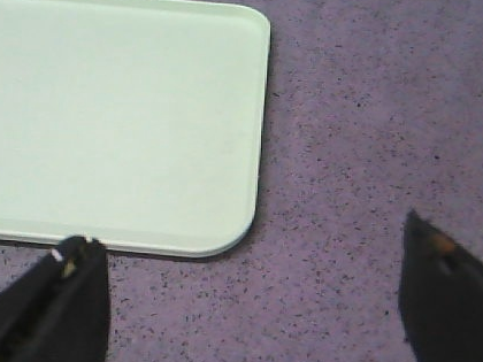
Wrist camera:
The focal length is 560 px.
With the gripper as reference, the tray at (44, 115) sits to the left.
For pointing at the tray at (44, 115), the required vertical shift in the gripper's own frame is down.
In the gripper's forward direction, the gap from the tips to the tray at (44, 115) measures 0.278 m.
